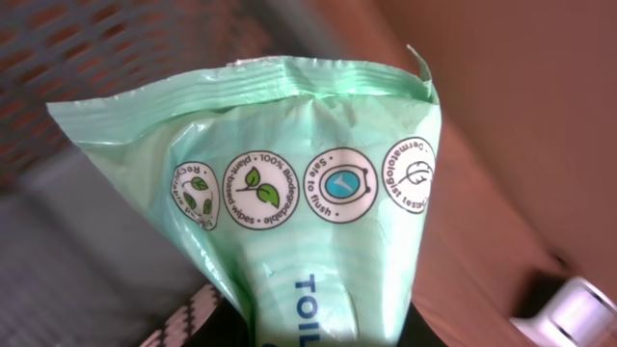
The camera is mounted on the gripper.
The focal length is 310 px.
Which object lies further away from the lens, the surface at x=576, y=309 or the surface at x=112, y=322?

The surface at x=576, y=309.

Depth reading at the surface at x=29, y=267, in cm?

34.7 cm.

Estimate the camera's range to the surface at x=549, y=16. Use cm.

37.4 cm.

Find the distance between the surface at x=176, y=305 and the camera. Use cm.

38.4 cm.

